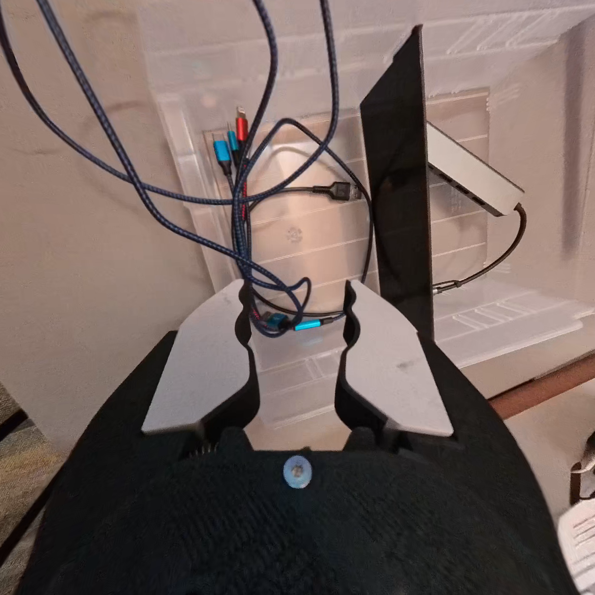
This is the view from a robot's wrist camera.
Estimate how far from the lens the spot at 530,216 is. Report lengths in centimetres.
It's 23.3 cm away.
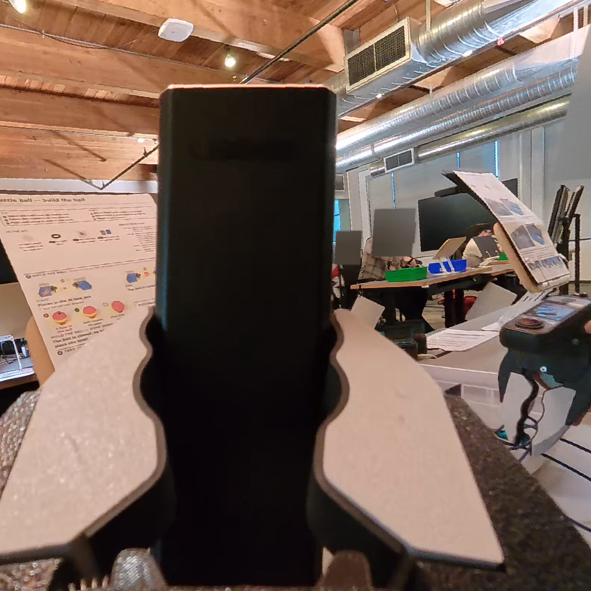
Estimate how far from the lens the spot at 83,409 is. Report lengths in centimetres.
It's 7.8 cm away.
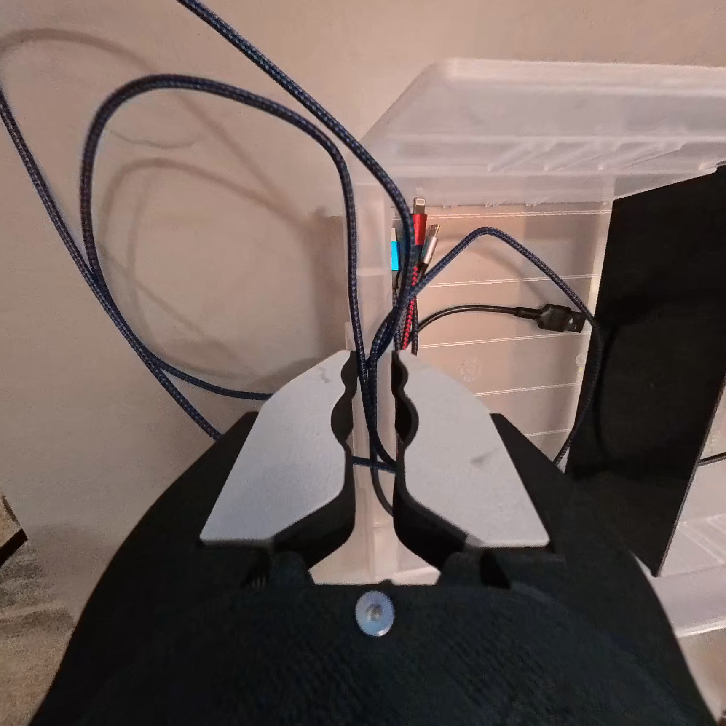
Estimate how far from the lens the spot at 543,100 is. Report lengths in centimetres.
It's 8.3 cm away.
